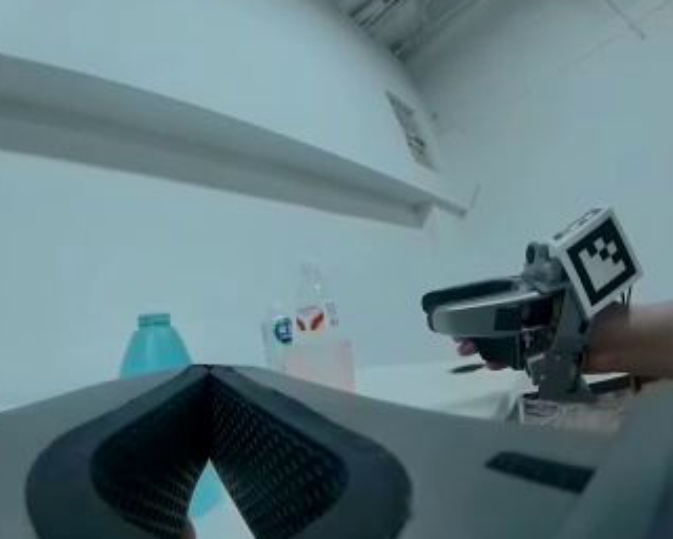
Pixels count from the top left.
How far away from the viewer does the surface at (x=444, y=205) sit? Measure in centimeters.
239.8 cm
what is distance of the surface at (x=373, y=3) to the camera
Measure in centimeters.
231.5 cm
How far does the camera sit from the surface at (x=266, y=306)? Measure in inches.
39.3 in
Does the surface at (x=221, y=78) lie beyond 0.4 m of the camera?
Yes
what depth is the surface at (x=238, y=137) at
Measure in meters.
0.967 m
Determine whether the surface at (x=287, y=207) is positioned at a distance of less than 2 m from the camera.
Yes
